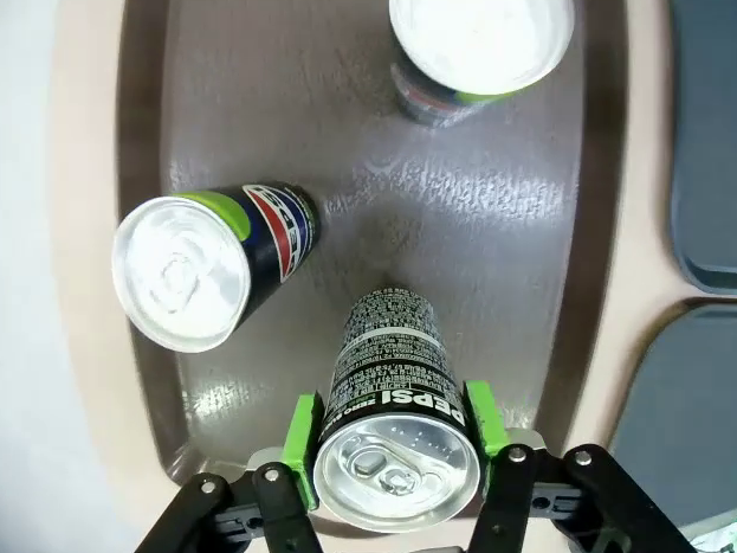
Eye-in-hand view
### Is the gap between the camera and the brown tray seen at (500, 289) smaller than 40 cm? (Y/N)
Y

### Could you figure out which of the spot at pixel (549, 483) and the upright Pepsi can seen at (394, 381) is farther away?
The upright Pepsi can seen at (394, 381)

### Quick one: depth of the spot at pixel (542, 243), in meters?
0.236 m

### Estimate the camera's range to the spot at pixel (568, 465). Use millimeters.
95 mm

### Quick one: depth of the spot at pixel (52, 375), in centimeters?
29.3 cm

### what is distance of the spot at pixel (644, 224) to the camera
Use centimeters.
23.0 cm

